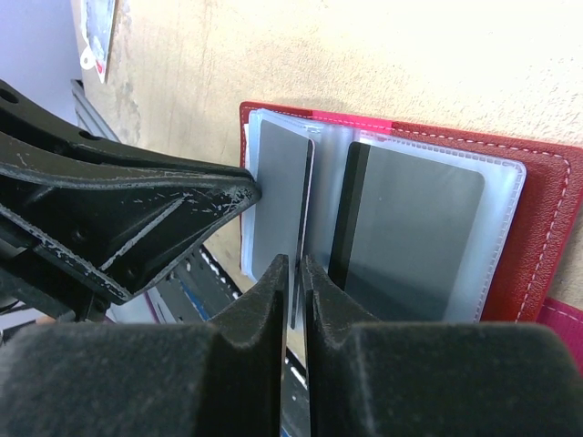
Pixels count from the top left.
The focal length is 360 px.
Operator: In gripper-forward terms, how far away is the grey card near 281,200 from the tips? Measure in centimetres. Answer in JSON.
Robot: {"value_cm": 3.2}
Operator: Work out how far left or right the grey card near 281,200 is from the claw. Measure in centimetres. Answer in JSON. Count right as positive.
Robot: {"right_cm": -0.7}
